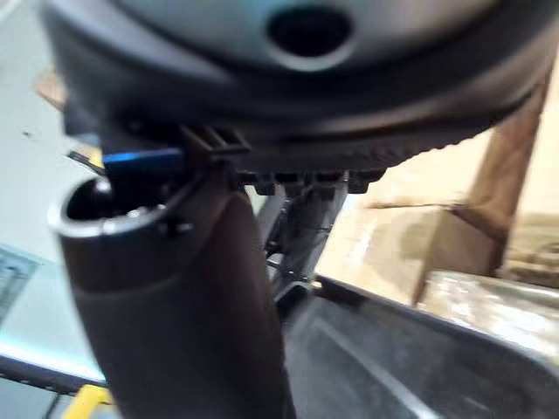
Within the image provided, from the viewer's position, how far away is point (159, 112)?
0.167 feet

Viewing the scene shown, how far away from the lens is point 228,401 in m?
0.06

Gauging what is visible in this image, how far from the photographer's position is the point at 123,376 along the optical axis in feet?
0.20

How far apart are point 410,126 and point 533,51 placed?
24 millimetres

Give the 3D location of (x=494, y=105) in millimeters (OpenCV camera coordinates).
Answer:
(44, -23, 55)

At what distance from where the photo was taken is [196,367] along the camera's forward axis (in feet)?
0.19

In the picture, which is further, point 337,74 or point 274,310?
point 274,310

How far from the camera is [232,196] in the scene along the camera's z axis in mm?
62

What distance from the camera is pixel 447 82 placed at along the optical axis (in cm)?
4.9

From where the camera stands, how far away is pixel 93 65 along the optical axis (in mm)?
45

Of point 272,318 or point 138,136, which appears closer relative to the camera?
point 138,136

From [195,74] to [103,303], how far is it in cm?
4.7

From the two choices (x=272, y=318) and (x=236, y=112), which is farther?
(x=272, y=318)

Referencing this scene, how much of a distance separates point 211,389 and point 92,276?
3.7 centimetres

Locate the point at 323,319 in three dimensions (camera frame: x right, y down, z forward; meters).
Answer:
(0.031, 0.085, 0.213)

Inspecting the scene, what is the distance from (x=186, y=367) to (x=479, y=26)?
0.281 feet

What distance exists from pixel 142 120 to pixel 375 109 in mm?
46

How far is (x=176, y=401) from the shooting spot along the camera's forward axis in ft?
0.20

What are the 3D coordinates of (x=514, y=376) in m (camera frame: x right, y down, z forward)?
(0.101, 0.072, 0.115)

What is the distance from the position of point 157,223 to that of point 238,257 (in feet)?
0.07

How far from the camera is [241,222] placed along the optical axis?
0.06 meters
